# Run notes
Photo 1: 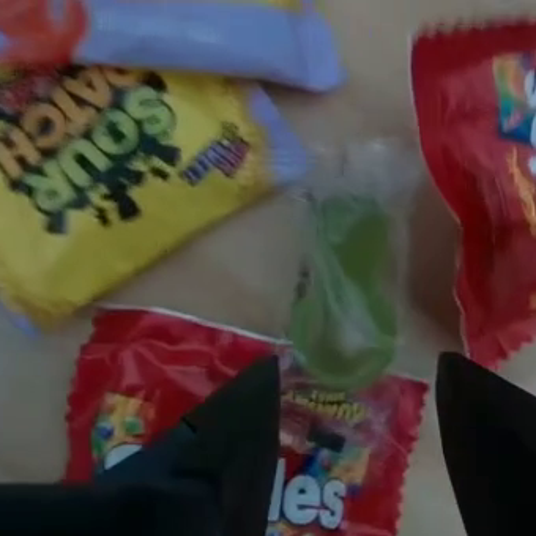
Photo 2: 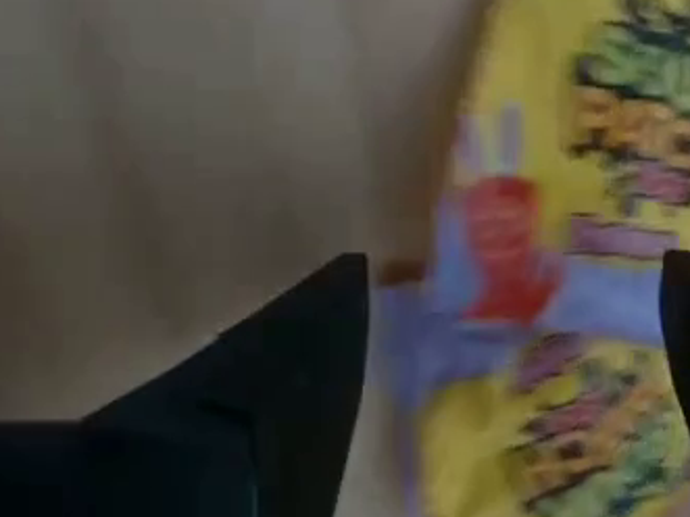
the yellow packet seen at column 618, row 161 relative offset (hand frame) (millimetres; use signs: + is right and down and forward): [23, -12, 21]
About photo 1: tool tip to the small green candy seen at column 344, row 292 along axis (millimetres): 15
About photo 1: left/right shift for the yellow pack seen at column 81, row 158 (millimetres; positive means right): -59
